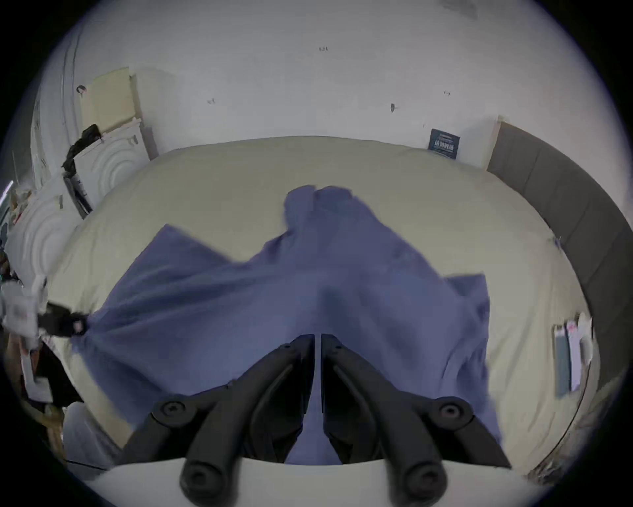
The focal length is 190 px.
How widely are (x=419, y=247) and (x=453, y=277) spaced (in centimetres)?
6.9

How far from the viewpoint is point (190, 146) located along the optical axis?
3.023 ft

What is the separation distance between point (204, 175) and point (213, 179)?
0.08 meters

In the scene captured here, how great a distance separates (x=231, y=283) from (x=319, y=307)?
0.358 feet

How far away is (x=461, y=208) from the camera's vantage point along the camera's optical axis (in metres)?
0.34

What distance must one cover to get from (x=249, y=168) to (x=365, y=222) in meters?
0.38

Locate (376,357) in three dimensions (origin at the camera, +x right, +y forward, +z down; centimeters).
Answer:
(6.1, 16.6, 10.5)

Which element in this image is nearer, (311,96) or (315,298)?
(315,298)

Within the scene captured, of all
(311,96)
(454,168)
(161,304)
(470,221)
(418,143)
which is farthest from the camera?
(418,143)

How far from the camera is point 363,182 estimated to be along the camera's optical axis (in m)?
0.41

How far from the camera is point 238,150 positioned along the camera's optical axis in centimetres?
66.9

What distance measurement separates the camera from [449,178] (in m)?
0.47

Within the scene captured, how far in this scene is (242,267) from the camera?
0.23 meters

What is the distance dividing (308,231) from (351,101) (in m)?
0.82

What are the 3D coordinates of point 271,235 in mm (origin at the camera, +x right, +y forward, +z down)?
(-68, 278, -28)

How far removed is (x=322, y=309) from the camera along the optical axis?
19.6 centimetres

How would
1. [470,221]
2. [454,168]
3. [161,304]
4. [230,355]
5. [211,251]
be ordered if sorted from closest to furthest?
[230,355] < [161,304] < [211,251] < [470,221] < [454,168]

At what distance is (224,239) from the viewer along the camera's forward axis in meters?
0.27

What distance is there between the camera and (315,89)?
0.66 m

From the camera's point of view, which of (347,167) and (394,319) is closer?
(394,319)

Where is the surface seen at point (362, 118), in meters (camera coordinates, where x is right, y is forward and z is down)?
(0.221, 0.734, -0.650)

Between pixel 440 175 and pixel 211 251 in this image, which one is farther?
pixel 440 175

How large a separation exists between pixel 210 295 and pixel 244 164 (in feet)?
1.52
